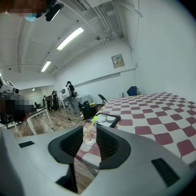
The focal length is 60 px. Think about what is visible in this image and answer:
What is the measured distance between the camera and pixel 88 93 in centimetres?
332.6

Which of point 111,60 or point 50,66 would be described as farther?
point 50,66

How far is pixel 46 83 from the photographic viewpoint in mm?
3458

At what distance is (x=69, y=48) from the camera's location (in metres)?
2.10

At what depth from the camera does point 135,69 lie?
210.3cm

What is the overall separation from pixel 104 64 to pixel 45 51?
298.6cm

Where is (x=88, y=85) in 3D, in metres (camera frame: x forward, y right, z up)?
(3.193, -0.522, 0.707)

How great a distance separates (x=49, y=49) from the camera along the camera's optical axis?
168.7cm

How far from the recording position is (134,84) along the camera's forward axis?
2280mm

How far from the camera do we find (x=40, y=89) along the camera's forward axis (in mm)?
4921

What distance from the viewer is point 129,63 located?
209.2 centimetres

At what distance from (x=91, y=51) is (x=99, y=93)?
2252 mm

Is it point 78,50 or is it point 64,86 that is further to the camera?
point 64,86

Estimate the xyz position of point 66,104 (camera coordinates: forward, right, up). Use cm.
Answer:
(425.9, -259.1, -55.8)

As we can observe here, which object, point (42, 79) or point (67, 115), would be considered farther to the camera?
point (42, 79)

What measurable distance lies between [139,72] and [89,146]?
2.51 metres

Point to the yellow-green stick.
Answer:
[94,118]

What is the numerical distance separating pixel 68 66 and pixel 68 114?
3.08m
